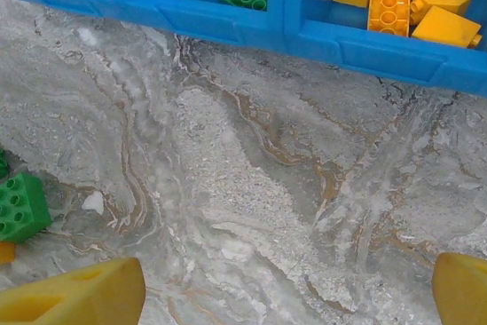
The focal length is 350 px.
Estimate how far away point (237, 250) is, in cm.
26.0
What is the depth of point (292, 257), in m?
0.252
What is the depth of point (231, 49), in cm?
32.2
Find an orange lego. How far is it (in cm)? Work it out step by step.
Pixel: (388, 5)
Opposite edges: (369, 8), (409, 10)
Size in pixels = sqrt((409 - 369)**2 + (10 - 8)**2) = 40 px
Actual size ~ 3.1 cm
Depth = focal length * actual size / size in pixels = 350 * 3.1 / 40 = 27.1 cm
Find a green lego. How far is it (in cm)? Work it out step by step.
Pixel: (24, 212)
Opposite edges: (25, 173), (25, 240)
Size in pixels = 240 - 173 = 67 px
Actual size ~ 5.6 cm
Depth = focal length * actual size / size in pixels = 350 * 5.6 / 67 = 29.3 cm
